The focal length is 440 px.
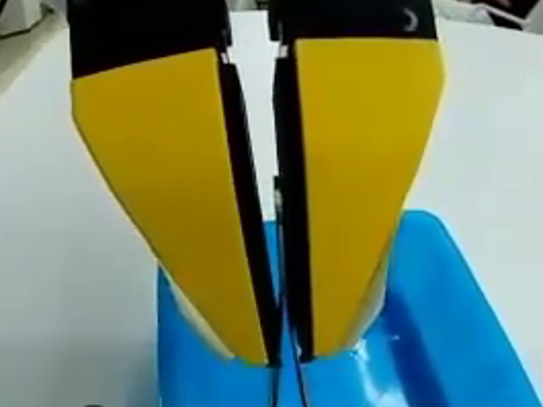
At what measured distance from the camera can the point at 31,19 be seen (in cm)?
345.4

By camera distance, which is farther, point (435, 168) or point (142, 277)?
point (435, 168)

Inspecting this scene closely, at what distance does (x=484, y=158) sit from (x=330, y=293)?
31.3 centimetres

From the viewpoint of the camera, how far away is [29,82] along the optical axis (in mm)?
453

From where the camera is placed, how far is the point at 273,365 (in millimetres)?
65

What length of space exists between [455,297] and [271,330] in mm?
122

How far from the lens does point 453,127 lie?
1.177ft

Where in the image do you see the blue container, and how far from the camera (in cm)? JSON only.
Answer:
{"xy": [457, 371], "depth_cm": 15.3}

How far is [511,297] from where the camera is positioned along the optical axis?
0.694 ft

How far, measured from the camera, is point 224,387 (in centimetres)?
16.9

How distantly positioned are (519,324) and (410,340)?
0.223 feet

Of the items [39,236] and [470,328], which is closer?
[470,328]

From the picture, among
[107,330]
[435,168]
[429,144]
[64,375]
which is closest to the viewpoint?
[64,375]

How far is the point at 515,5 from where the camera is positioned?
1.731m

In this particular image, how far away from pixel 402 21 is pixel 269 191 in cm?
22.7

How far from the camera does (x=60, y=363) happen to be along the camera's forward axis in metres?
0.179

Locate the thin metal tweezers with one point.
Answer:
(302, 393)

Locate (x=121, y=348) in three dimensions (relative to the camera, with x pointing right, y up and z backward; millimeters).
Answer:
(-71, -67, -188)

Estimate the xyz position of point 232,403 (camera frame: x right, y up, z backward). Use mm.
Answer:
(-17, -81, -163)
